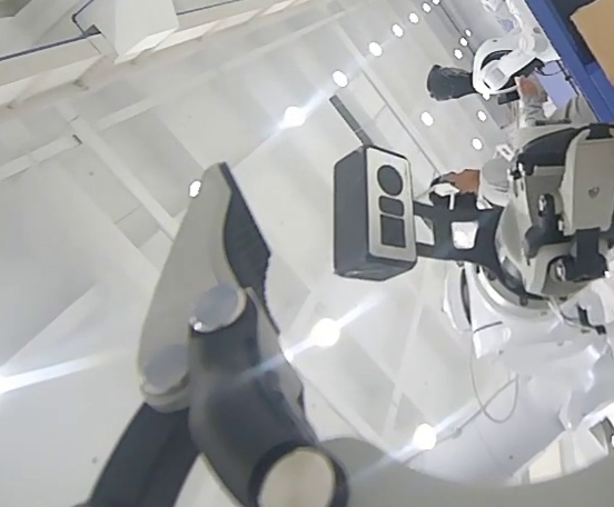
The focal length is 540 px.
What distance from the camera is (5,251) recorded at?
4538 mm

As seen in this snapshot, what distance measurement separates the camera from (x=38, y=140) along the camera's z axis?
16.207 ft

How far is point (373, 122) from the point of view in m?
6.392

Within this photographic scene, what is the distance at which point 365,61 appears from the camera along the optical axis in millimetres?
6516

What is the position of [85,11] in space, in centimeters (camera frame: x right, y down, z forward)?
(-196.0, -212.5, 505.5)

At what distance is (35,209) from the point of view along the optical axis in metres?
4.752

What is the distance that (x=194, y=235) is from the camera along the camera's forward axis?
111 millimetres

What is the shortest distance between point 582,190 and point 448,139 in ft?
21.124

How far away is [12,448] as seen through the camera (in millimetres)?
4120

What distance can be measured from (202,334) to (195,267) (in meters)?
0.016

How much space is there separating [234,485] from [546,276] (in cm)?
21.7

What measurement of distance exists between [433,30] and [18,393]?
18.277 ft

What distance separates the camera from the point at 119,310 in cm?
471.7

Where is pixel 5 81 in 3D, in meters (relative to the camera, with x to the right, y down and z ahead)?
(-2.231, -1.288, 4.505)

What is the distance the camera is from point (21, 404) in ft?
13.887

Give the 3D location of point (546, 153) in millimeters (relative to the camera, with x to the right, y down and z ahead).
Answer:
(118, -46, 245)
